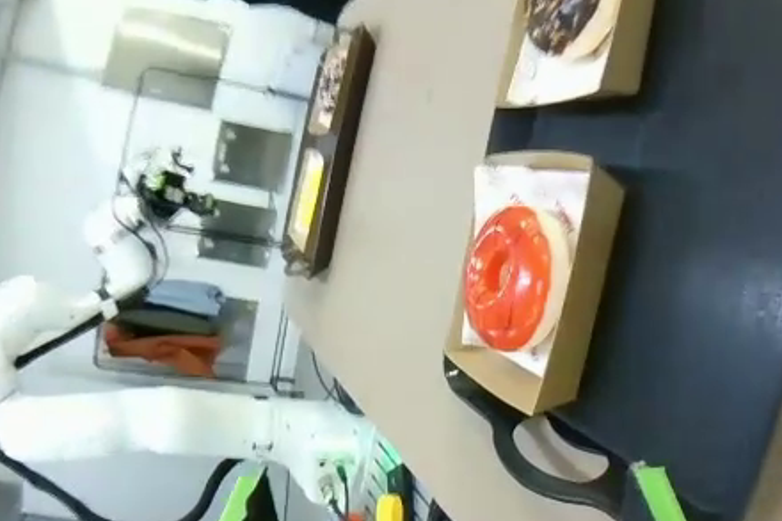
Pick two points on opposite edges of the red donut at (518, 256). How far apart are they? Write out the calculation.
Physical size ~ 8.6 cm
Edges: (495, 349), (534, 210)
Size in the image = sqrt((534 - 495)**2 + (349 - 210)**2) = 144 px
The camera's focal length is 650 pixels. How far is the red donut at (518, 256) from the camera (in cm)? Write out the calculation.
Distance = focal length * physical size / size in the image = 650 * 8.6 / 144 = 38.8 cm
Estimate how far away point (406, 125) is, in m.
0.709
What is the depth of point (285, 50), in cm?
411.8
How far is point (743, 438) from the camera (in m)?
0.257
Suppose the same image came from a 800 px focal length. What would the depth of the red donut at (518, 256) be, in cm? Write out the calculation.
Distance = focal length * physical size / size in the image = 800 * 8.6 / 144 = 47.8 cm
